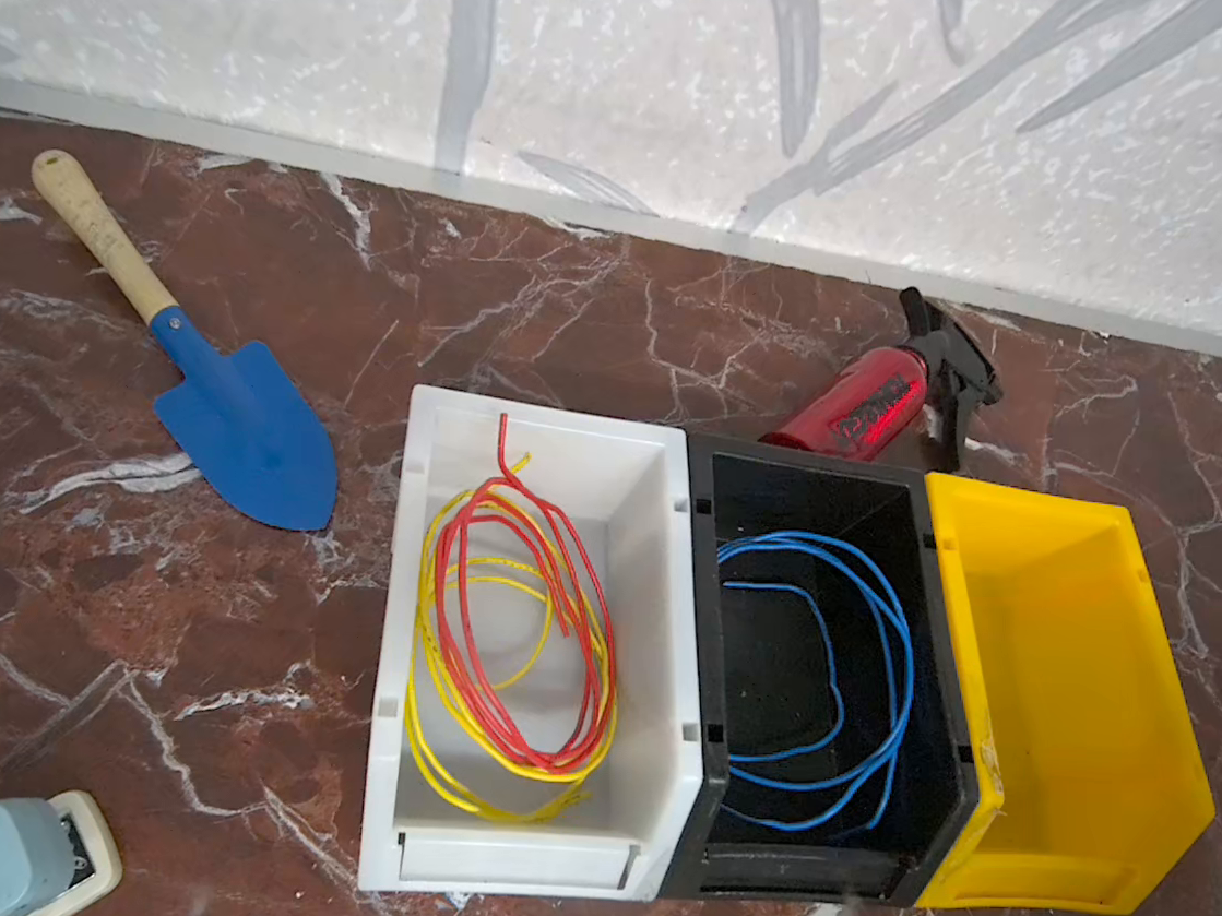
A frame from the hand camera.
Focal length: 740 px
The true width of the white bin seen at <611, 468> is 12.0 cm.
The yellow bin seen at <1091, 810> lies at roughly 35.7 cm from the camera.
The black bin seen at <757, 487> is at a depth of 34.5 cm.
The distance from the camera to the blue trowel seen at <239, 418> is 35.4 cm.
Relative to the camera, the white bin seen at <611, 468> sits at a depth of 33.2 cm.
